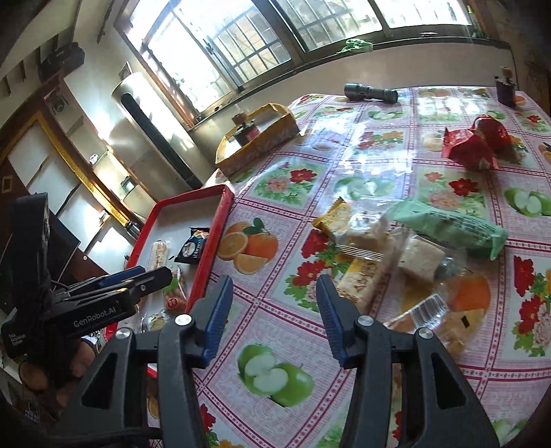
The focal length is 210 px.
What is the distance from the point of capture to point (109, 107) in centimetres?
135.5

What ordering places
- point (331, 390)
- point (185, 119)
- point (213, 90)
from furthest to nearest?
point (185, 119) → point (213, 90) → point (331, 390)

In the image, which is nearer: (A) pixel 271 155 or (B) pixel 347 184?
(B) pixel 347 184

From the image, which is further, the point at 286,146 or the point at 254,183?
the point at 286,146

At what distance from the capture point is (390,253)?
0.17 m

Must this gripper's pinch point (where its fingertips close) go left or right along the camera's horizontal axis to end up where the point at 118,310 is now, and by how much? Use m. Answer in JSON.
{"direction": "left", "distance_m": 0.102}

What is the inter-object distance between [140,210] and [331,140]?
6.810 feet

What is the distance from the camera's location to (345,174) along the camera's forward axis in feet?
0.98

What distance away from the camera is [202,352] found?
6.7 cm

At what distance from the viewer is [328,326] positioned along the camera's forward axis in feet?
0.28

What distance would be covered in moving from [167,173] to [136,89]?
37.78 inches

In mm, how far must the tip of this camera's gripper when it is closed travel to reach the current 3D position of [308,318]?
85

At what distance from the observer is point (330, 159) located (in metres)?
0.34

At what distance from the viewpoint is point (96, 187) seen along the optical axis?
1.47 m

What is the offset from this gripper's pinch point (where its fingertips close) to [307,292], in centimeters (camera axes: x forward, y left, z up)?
(8.0, -3.3, -3.1)

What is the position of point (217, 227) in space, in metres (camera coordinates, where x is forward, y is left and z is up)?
(0.285, 0.077, 0.000)

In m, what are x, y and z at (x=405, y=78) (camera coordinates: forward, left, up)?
(0.757, -0.706, 0.794)

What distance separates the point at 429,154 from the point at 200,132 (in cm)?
213.4

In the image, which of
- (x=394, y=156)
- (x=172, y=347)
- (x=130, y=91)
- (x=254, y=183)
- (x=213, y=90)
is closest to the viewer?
(x=172, y=347)

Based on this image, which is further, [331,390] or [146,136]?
[146,136]

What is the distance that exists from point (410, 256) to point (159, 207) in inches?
17.53

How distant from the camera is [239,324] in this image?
219mm

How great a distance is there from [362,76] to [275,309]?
125.4 centimetres

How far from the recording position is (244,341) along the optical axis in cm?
20.3

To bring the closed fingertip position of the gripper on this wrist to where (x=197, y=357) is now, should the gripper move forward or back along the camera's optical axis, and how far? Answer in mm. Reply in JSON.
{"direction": "back", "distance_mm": 65}

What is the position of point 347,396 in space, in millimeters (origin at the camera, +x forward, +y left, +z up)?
(120, -58, -133)

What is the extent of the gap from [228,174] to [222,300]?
1.212 feet
